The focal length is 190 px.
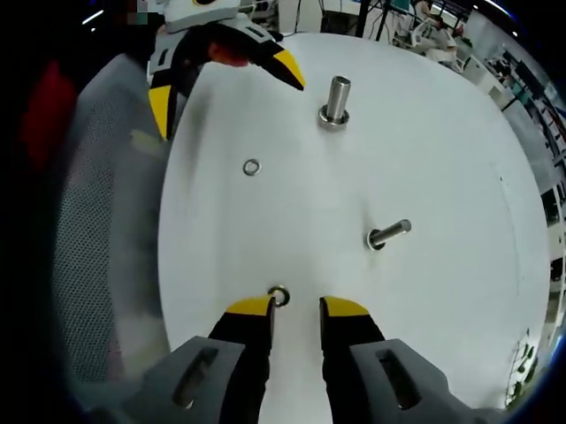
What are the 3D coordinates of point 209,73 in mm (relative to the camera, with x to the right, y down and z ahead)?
(-153, -272, 256)

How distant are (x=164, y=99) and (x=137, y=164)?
0.136 metres

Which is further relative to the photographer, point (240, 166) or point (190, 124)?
point (190, 124)

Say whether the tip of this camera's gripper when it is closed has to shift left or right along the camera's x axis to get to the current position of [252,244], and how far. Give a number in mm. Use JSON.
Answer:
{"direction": "left", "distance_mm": 37}

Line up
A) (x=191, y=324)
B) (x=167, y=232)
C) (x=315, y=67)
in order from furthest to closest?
1. (x=315, y=67)
2. (x=167, y=232)
3. (x=191, y=324)

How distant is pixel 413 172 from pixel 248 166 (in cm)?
19.1

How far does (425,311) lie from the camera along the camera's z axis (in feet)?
0.458

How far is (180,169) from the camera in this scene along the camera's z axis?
0.626 ft

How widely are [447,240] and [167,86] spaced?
0.319m

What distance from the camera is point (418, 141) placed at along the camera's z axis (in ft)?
0.655

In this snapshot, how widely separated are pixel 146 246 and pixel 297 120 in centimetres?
25.2

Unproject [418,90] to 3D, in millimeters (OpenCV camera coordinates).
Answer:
(258, -251, 242)

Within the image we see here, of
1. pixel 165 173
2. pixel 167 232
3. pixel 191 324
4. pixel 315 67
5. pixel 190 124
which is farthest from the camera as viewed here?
pixel 315 67

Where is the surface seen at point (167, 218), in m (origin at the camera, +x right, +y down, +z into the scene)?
(-0.132, 0.002, 0.173)

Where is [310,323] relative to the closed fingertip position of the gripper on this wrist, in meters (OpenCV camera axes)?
(0.015, 0.031, 0.018)

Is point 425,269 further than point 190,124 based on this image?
No

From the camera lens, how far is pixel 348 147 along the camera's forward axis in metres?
0.194

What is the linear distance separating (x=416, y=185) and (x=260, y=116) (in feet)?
0.680

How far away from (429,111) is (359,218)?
266 mm

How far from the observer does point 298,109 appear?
212mm

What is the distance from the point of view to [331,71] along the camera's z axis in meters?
0.245

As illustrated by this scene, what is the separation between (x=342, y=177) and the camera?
0.598 ft

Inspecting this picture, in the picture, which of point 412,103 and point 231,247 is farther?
point 412,103

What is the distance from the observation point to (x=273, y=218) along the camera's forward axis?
171 mm

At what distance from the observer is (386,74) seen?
0.825 feet

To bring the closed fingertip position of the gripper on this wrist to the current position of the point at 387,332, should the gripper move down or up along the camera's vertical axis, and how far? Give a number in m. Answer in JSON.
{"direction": "down", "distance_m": 0.050}

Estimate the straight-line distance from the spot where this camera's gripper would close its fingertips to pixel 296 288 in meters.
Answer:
0.028
